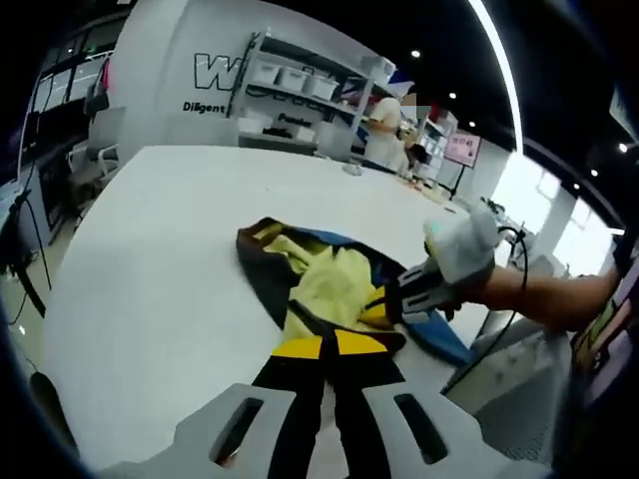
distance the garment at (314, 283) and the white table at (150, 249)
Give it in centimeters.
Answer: 25.6 cm
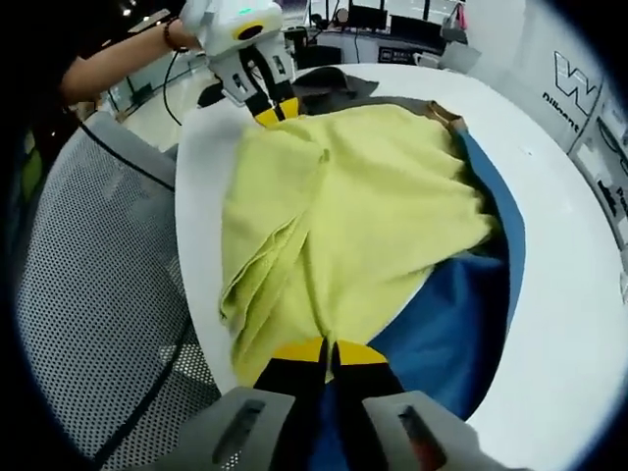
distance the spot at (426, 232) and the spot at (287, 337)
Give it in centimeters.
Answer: 11.5 cm
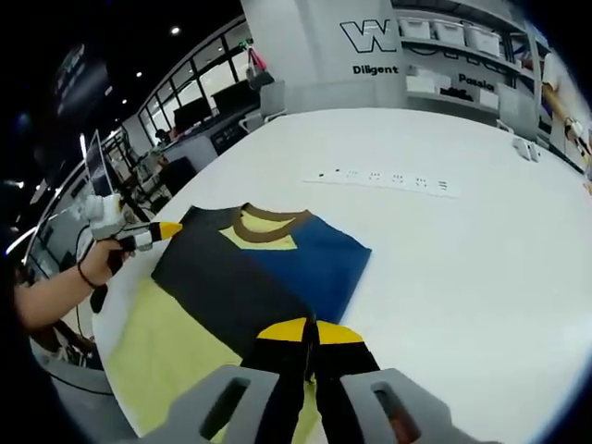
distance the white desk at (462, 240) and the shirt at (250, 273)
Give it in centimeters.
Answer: 27.6 cm
